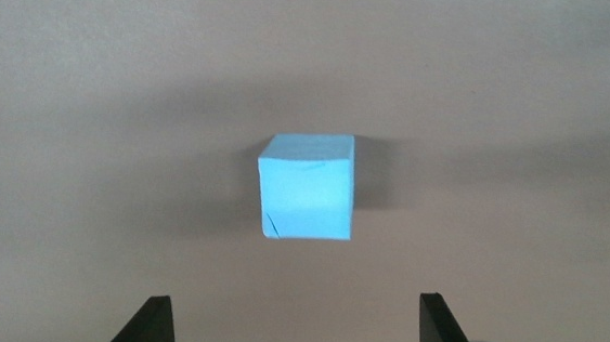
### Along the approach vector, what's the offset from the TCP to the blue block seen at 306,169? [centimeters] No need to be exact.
About 11 cm

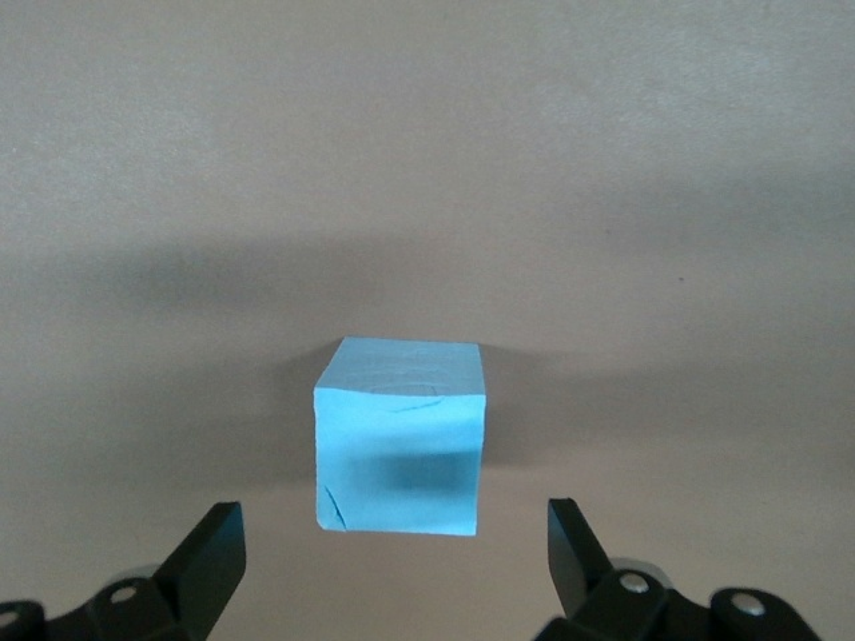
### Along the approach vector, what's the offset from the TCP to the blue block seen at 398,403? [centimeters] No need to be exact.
About 2 cm

